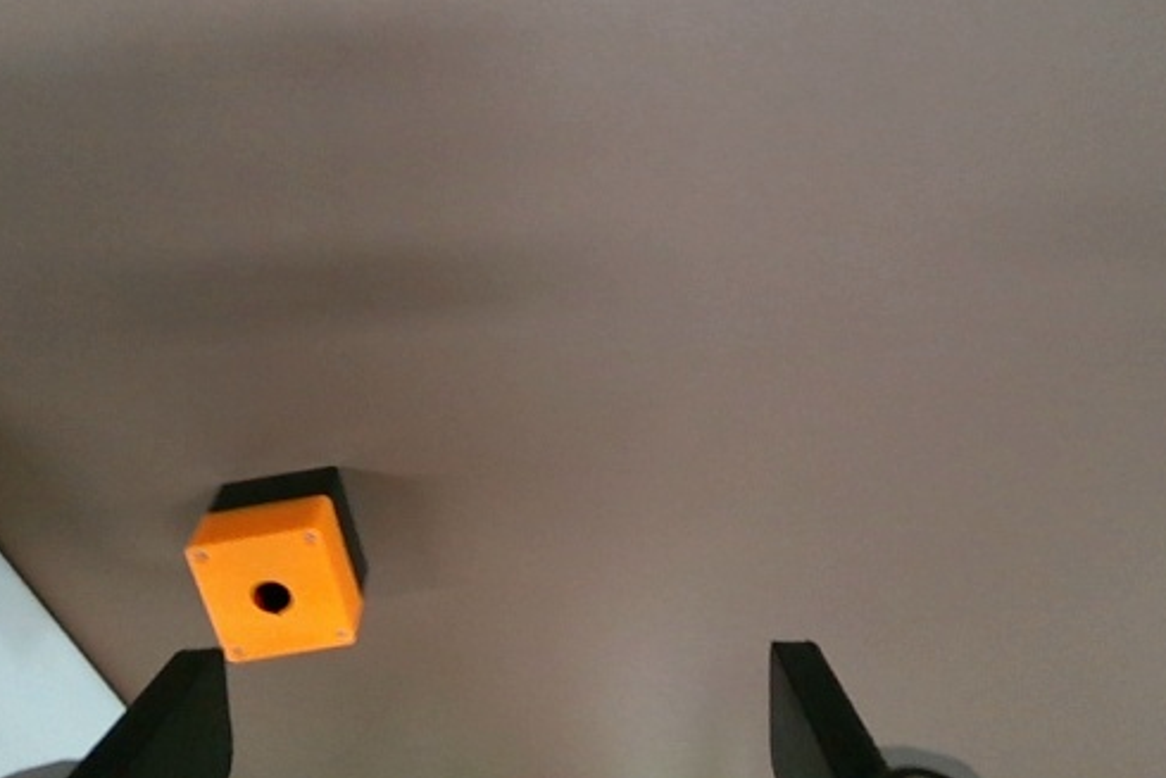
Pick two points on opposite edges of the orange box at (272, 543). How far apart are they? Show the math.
Actual size: about 9.7 cm
Edge pixels: (262, 478), (291, 651)
Apparent size = sqrt((291 - 262)^2 + (651 - 478)^2) = 175 px
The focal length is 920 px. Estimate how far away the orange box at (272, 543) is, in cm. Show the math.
Distance from the camera = focal length * actual size / apparent size = 920 * 9.7 / 175 = 51.0 cm
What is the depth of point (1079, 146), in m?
0.482
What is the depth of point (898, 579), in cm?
58.3
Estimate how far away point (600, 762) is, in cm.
63.1
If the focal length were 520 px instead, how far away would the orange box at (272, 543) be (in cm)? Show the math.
Distance from the camera = focal length * actual size / apparent size = 520 * 9.7 / 175 = 28.8 cm
